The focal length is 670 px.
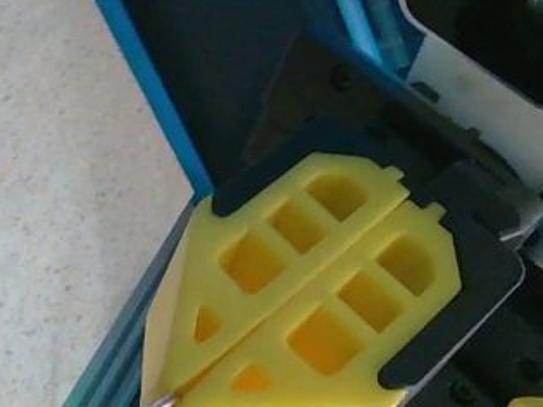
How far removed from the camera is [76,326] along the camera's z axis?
487mm

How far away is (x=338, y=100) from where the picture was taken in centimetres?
16.1

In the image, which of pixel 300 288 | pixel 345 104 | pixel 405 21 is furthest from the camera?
pixel 405 21

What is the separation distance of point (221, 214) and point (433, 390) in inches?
3.07

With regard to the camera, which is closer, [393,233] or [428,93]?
[393,233]

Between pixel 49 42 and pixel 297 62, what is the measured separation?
0.428 metres

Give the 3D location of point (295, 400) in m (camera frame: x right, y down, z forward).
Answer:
(0.004, 0.031, 0.108)

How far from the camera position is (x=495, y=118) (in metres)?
0.159

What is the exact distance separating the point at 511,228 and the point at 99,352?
16.67 inches

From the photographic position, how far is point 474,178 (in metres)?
0.139

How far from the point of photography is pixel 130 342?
53.8 centimetres

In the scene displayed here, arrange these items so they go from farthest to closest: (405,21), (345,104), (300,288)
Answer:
1. (405,21)
2. (345,104)
3. (300,288)

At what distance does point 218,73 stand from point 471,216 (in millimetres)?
582

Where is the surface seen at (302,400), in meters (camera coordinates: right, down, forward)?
(0.005, 0.031, 0.108)

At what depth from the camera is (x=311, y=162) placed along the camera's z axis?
13.4cm

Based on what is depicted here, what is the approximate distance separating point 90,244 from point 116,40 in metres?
0.222

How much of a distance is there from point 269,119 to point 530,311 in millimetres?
78

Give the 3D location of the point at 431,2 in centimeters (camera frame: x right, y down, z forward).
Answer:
(3.2, -4.0, 13.4)

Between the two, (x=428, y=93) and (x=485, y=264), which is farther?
(x=428, y=93)

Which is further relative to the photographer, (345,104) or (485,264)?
(345,104)

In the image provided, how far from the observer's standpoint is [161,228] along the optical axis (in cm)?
62.5

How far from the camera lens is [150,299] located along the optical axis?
581mm

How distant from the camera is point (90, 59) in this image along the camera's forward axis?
1.916 feet
